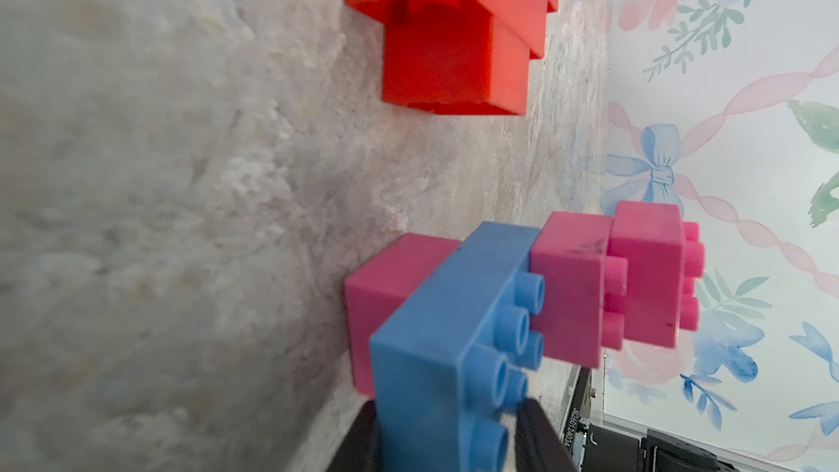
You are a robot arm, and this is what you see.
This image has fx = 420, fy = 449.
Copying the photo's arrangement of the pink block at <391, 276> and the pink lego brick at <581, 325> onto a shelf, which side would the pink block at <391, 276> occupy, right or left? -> left
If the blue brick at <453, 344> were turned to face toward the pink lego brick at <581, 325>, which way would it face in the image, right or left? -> right
